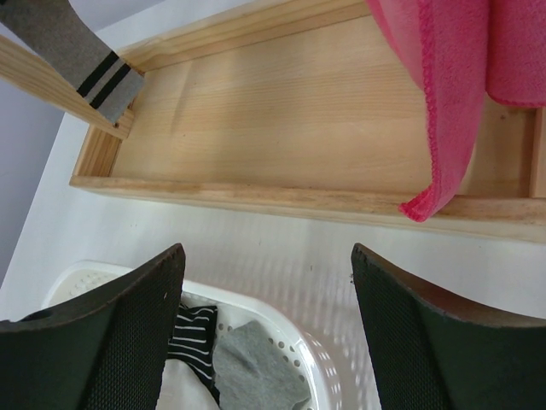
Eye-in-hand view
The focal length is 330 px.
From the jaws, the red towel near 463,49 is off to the right as seen in the photo.
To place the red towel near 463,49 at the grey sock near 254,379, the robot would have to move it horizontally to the left in the image.
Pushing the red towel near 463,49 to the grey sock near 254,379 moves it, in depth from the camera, farther
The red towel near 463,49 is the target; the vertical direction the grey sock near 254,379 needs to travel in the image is up.
